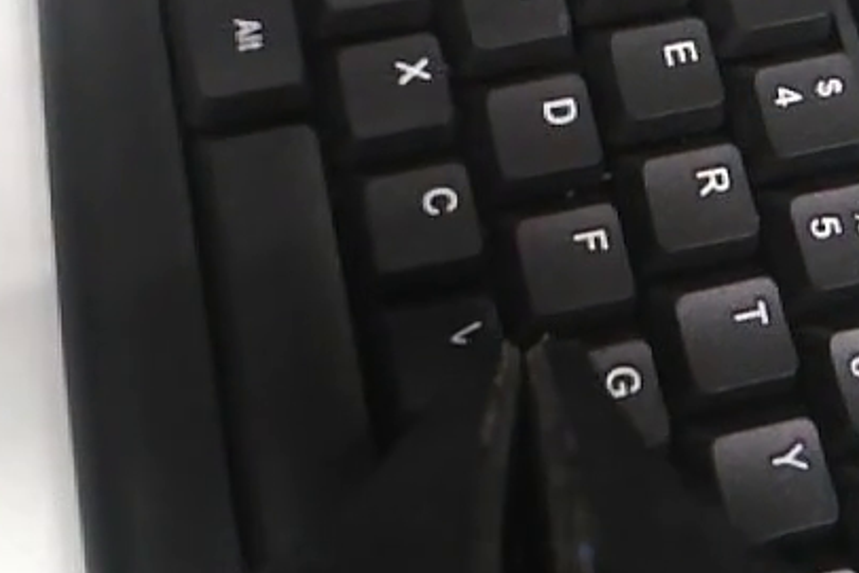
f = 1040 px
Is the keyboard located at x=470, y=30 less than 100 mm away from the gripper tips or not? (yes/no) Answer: Yes.
